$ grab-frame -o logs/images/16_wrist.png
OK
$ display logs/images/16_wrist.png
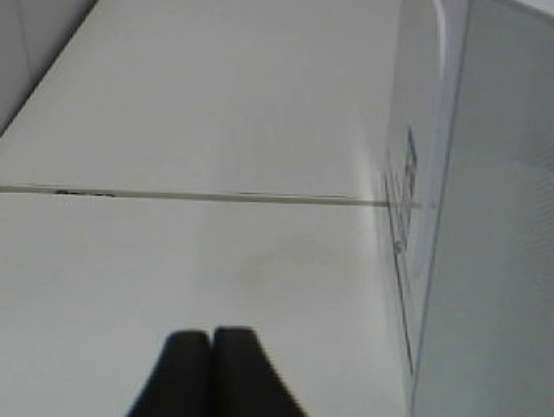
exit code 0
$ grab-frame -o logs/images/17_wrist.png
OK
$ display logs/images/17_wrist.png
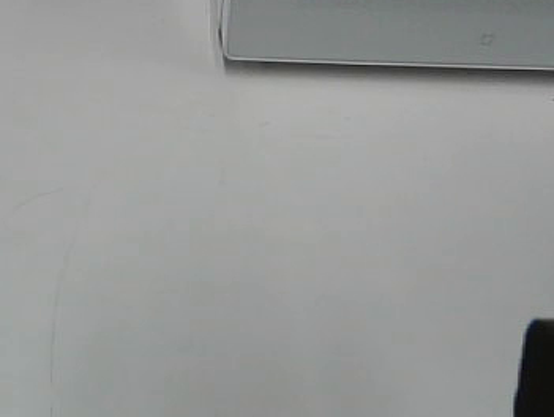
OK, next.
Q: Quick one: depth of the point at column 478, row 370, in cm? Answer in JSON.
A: {"answer_cm": 41.9}
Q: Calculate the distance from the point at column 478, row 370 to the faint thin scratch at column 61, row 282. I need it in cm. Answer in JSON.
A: {"answer_cm": 22.8}
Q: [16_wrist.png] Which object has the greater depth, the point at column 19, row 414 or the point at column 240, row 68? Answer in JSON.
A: {"answer": "point at column 240, row 68"}
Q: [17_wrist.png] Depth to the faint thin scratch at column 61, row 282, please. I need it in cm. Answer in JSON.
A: {"answer_cm": 42.2}
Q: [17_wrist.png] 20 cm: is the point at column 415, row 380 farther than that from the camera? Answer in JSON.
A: {"answer": true}
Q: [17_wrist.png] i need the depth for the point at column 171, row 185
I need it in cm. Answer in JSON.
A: {"answer_cm": 47.7}
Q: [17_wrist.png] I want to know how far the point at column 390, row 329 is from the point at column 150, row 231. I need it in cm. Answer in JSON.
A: {"answer_cm": 14.7}
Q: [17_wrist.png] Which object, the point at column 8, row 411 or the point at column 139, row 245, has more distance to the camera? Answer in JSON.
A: {"answer": "point at column 139, row 245"}
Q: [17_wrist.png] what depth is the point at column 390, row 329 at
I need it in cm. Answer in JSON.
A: {"answer_cm": 42.9}
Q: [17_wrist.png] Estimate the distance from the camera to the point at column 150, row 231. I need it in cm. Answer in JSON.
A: {"answer_cm": 45.2}
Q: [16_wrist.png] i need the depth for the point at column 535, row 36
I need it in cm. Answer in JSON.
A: {"answer_cm": 28.2}
